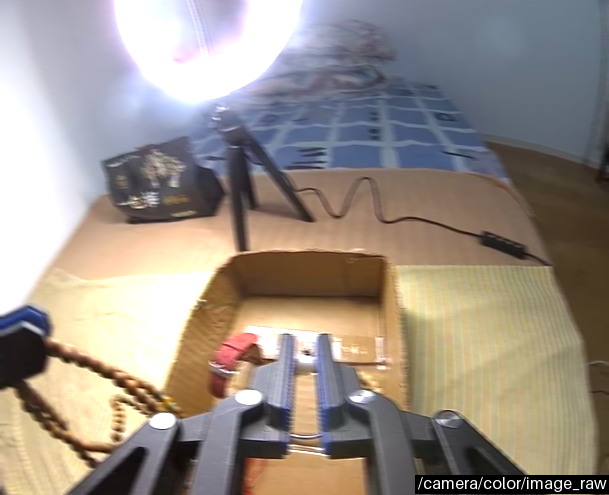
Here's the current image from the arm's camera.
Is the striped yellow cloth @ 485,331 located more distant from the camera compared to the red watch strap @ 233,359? Yes
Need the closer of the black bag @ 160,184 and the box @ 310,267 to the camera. The box
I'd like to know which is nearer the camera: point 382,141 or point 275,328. Point 275,328
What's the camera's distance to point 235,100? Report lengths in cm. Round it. 100 cm
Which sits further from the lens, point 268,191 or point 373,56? Point 373,56
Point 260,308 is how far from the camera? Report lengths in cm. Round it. 30 cm
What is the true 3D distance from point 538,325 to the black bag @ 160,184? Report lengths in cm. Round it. 59 cm
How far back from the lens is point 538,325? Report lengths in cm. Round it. 22 cm
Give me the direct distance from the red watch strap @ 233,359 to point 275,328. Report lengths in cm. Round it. 8 cm
